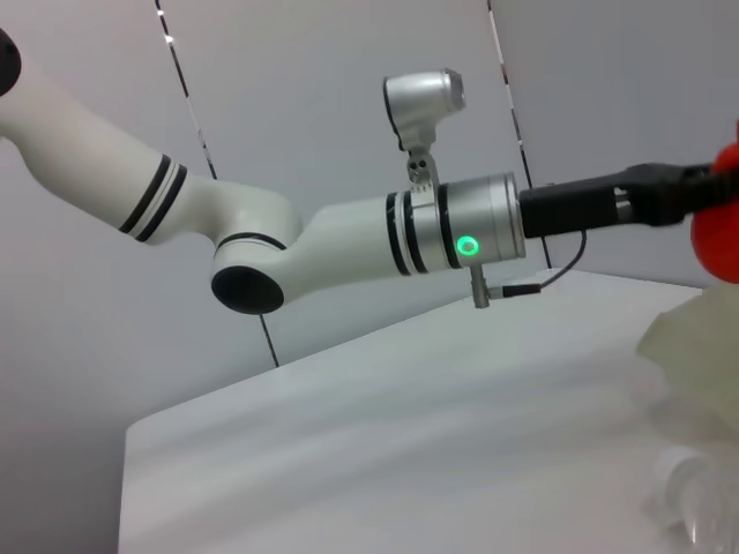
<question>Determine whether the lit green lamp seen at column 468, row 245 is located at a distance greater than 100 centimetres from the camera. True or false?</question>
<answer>False</answer>
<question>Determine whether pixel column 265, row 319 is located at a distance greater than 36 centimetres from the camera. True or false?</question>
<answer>True</answer>
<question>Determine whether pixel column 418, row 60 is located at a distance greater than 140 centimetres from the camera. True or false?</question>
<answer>False</answer>
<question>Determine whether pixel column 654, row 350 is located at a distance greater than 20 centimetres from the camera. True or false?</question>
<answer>True</answer>
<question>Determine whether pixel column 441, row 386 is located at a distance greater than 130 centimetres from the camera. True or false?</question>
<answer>False</answer>
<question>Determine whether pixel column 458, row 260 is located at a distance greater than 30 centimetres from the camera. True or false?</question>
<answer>True</answer>
